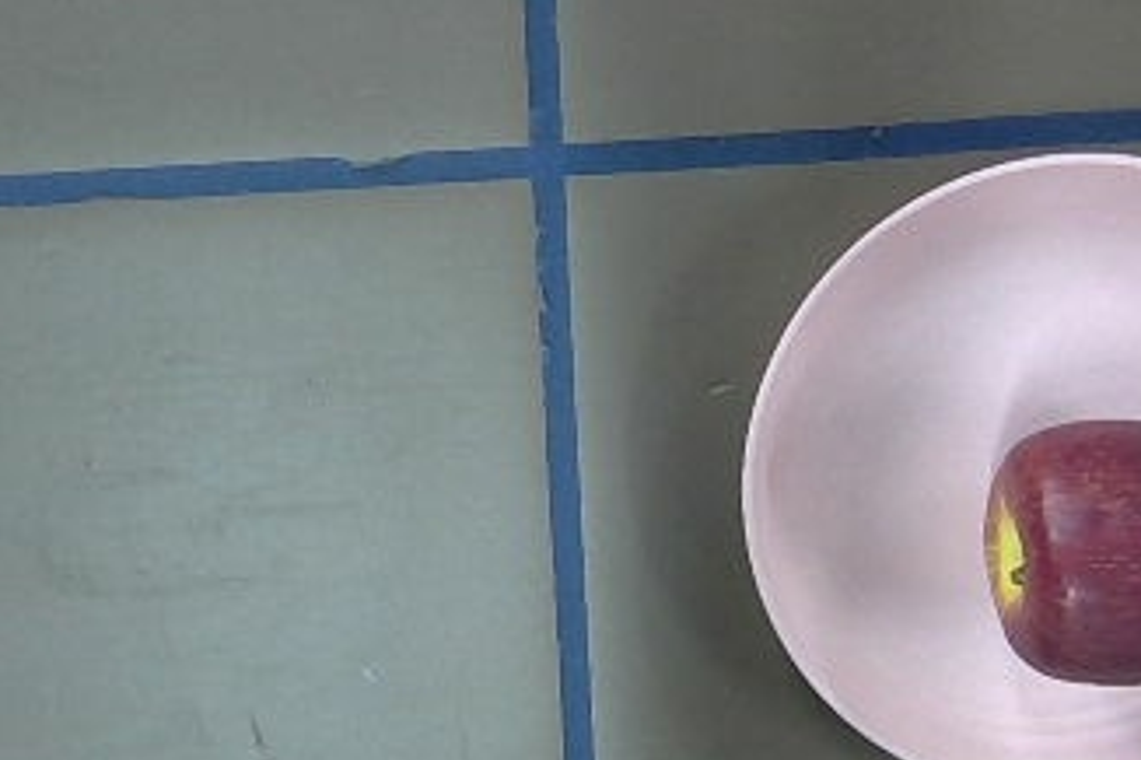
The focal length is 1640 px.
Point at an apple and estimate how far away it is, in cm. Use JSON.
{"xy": [1132, 551], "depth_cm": 44.2}
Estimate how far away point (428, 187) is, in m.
0.503
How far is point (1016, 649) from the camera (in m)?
0.480
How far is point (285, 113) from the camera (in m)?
0.499
